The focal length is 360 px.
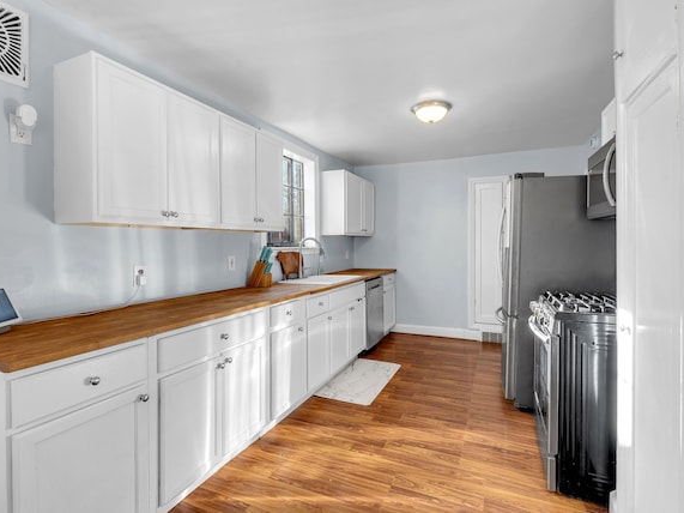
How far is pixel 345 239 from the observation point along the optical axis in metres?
4.99

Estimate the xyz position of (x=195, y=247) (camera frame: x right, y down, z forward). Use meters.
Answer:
(-1.01, -0.06, 2.52)

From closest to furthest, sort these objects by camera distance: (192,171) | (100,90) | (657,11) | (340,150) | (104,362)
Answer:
(657,11) → (104,362) → (100,90) → (192,171) → (340,150)

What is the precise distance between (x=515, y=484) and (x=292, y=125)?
317 cm

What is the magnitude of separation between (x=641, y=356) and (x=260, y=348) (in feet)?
6.04

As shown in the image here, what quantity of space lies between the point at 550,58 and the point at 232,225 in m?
2.26

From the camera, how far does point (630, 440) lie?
4.24 feet

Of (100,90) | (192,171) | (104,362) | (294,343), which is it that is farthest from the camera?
(294,343)

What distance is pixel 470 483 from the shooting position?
6.15ft

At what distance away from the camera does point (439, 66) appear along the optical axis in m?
2.28

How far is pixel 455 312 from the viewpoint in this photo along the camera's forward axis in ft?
15.5

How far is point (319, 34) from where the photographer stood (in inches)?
76.7

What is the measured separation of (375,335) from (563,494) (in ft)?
8.22

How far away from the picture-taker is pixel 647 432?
113cm

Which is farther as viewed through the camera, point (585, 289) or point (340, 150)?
point (340, 150)

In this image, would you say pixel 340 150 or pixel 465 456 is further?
pixel 340 150

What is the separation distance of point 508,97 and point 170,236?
2663mm

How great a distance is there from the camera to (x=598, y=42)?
2.00 m

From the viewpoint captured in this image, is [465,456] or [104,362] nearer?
[104,362]

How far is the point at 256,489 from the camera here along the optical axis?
6.05ft

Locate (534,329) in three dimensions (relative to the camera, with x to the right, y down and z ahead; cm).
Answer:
(117, 44, 217)

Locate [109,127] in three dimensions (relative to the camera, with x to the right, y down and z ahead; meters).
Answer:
(-1.06, -0.59, 1.67)

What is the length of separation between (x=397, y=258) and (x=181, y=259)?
10.6 ft
